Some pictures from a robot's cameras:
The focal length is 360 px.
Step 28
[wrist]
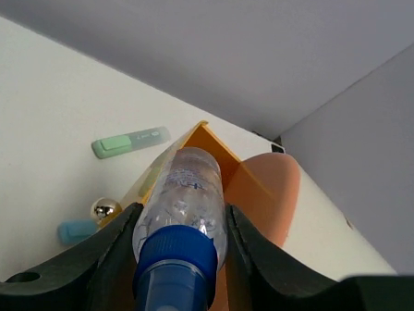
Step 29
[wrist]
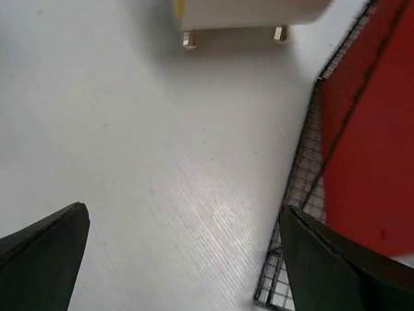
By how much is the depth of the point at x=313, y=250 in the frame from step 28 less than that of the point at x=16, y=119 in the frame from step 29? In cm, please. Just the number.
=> 24.9
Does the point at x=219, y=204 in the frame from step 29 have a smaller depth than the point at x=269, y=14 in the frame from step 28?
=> Yes
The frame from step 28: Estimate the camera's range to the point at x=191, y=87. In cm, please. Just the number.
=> 63.8
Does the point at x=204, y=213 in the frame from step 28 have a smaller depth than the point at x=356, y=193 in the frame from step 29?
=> Yes
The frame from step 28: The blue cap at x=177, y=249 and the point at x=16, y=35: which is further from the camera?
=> point at x=16, y=35
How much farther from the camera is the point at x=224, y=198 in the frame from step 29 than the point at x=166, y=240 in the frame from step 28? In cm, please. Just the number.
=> 33.0
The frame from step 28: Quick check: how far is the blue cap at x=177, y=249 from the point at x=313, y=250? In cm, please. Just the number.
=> 12.1
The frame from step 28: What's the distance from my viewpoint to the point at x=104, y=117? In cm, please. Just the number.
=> 47.8
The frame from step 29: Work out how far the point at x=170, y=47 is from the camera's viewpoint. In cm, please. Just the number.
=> 49.7
